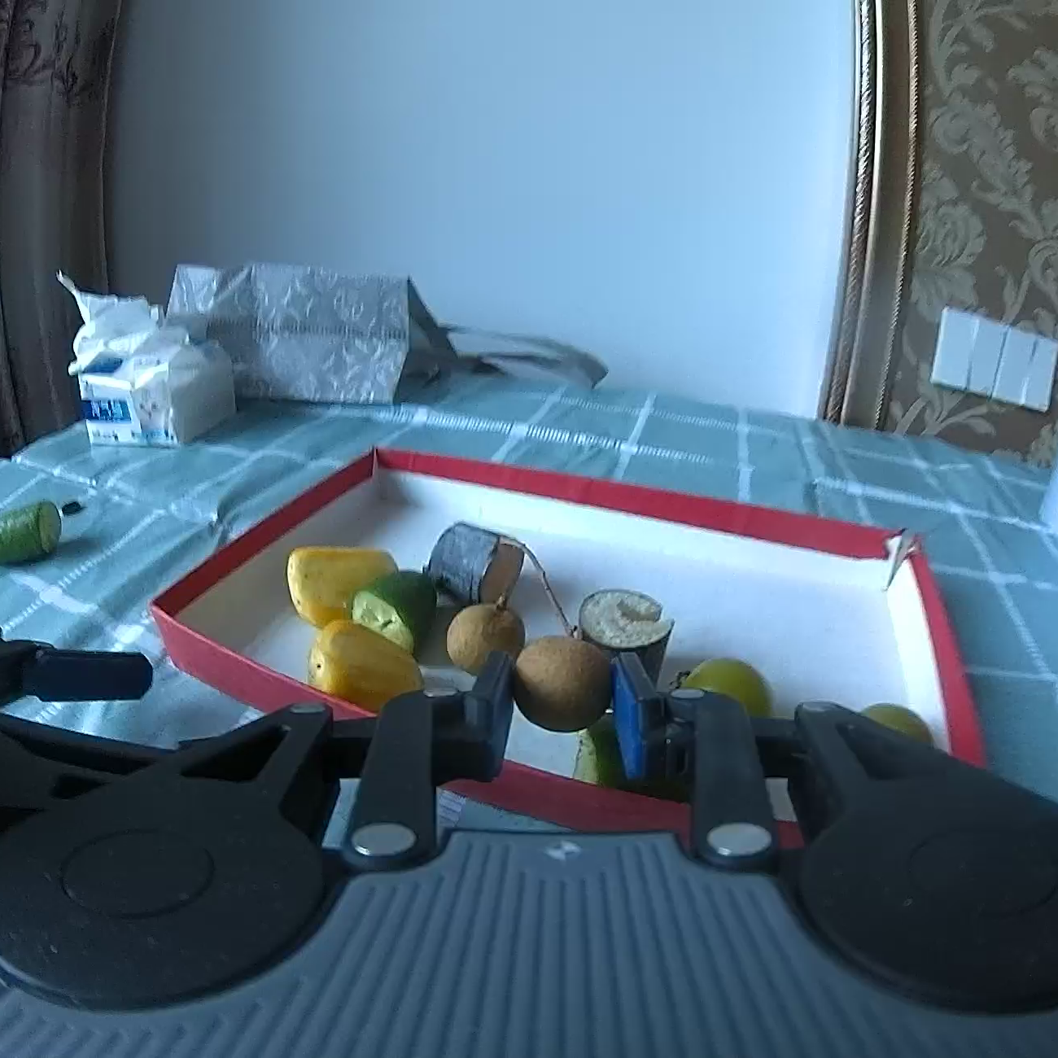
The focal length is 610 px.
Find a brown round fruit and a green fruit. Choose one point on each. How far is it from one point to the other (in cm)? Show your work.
Brown round fruit: at (562, 674), depth ≈ 12.7 cm
Green fruit: at (400, 608), depth ≈ 22.9 cm
Difference in the image plane ≈ 6.3 cm
Depth difference = 22.9 − 12.7 = 10.2 cm
Total distance = √(difference in the image plane² + depth difference²) = √(6.3² + 10.2²) = 12.0 cm
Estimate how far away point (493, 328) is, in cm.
76.7
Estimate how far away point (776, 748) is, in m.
0.084
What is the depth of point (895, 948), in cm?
3.6
